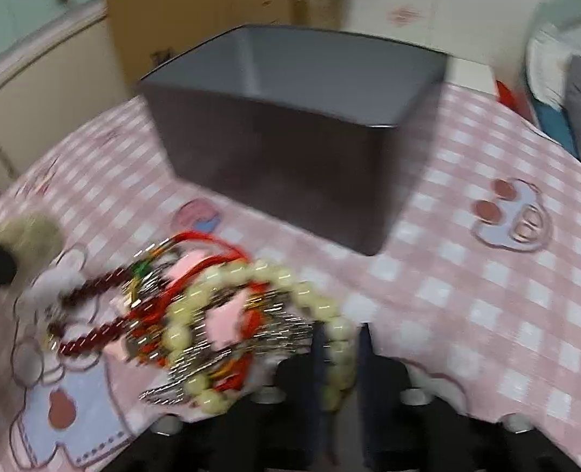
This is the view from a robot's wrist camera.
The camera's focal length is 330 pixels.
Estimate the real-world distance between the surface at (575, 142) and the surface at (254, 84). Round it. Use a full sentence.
The surface at (575, 142) and the surface at (254, 84) are 33 in apart.

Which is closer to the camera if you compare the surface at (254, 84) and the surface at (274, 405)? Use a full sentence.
Comparing the surface at (254, 84) and the surface at (274, 405), the smaller distance from the camera belongs to the surface at (274, 405).

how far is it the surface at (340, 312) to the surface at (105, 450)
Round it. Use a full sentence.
In the real scene, the surface at (340, 312) and the surface at (105, 450) are separated by 5 in, point to point.

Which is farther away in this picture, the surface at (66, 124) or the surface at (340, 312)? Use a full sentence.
Depth comparison of the surface at (66, 124) and the surface at (340, 312): the farther is the surface at (66, 124).

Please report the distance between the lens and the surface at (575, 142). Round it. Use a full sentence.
The camera depth at the surface at (575, 142) is 23 in.

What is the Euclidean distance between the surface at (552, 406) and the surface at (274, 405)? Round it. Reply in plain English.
Straight-line distance, the surface at (552, 406) to the surface at (274, 405): 4 in.

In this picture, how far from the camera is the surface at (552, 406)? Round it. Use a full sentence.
The z-distance from the camera to the surface at (552, 406) is 3 in.

